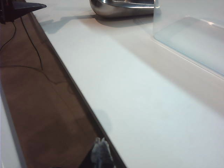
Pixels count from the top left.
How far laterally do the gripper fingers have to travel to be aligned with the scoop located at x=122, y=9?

Best guess: 2.1 centimeters right.

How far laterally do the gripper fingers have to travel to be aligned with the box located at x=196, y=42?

Best guess: 15.1 centimeters right.

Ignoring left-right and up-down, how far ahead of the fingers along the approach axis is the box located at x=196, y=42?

I'd say 22.4 centimeters.

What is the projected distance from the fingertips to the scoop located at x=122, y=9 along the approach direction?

Approximately 31.0 centimeters.

